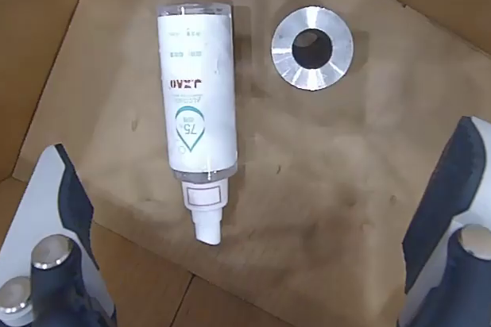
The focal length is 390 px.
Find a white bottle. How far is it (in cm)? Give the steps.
Position in the image: (197, 101)
Endpoints: (194, 3), (203, 243)
Span in pixels = sqrt((203 - 194)**2 + (243 - 3)**2) = 240 px
Physical span ~ 13.7 cm
Depth = focal length * physical span / span in pixels = 390 * 13.7 / 240 = 22.3 cm
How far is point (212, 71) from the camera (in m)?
0.20
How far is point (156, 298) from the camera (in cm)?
23.6
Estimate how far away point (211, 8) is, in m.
0.20
